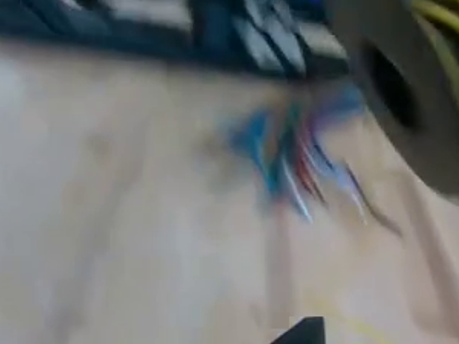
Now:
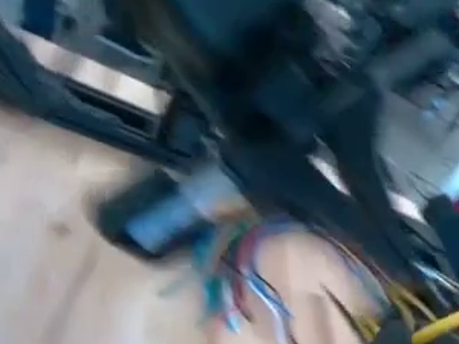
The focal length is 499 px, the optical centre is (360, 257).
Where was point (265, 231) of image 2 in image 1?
[326, 120]
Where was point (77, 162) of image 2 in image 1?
[109, 85]
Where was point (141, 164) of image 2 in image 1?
[179, 79]
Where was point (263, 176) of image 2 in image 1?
moved
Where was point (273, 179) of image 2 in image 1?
moved
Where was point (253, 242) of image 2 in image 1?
[312, 125]
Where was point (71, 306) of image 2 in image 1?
[113, 212]
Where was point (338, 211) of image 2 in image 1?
moved
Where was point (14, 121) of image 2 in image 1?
[41, 60]
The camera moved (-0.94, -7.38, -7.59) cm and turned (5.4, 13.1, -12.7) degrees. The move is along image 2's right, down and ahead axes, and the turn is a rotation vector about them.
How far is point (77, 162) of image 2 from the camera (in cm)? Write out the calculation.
Match in image 1: (109, 85)
Lens distortion: small
Without the rotation = (109, 85) rotated by (-5.4, -13.1, 12.7) degrees = (5, 46)
Disparity in y = 46 − 162 = -116 px
Pixels from centre = 46 − 257 = -211 px
Depth = (focal length × move down − pixels from centre × move ahead) / disparity = (499 × (-7.38) − (-211) × (-7.59)) / (-116) = (-3682.62 − 1601.49) / (-116) = -5284.11 / (-116) = 45.6 cm
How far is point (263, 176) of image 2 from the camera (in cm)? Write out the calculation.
Match in image 1: it moved, so can't triangulate
Estimated depth ≈ 19.7 cm
